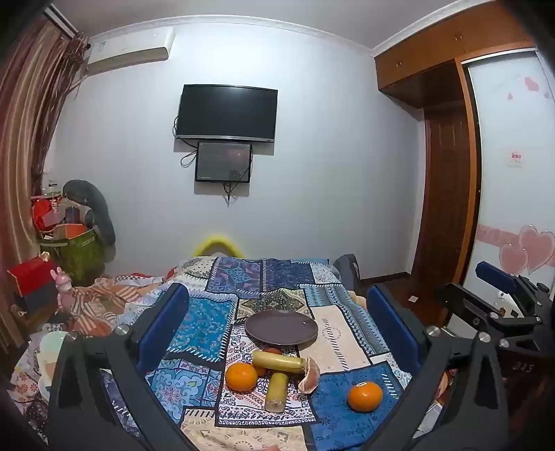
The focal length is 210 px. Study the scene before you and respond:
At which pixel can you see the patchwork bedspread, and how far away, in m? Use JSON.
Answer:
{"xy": [288, 278], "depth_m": 0.824}

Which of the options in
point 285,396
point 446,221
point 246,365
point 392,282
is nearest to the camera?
point 285,396

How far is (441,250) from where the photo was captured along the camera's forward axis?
168.7 centimetres

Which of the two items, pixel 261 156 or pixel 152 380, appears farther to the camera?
pixel 261 156

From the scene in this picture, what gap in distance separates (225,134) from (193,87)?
1.523ft

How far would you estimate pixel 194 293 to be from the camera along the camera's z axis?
0.64 m

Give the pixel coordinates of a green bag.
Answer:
(78, 253)

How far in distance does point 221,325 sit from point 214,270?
0.965ft

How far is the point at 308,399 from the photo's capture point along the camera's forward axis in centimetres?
29.5

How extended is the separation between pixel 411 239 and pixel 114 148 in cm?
304.3

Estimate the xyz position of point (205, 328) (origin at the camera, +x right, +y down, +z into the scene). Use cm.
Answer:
(-19.1, 27.5, 49.2)

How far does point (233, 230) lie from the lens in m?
1.59

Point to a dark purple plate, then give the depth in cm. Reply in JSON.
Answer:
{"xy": [281, 328], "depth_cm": 53.0}

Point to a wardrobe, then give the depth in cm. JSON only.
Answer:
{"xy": [447, 173], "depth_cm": 159.3}

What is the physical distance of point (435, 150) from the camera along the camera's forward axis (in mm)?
1712

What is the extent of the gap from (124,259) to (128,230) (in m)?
0.26

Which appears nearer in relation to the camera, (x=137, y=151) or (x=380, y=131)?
(x=137, y=151)

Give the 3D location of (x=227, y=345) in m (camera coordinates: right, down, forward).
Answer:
(-0.122, 0.290, 0.440)

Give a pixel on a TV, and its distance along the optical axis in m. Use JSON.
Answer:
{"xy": [227, 115], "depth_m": 1.354}

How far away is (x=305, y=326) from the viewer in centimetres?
53.6

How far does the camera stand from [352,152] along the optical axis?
1.72m

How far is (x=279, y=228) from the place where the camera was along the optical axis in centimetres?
168.0
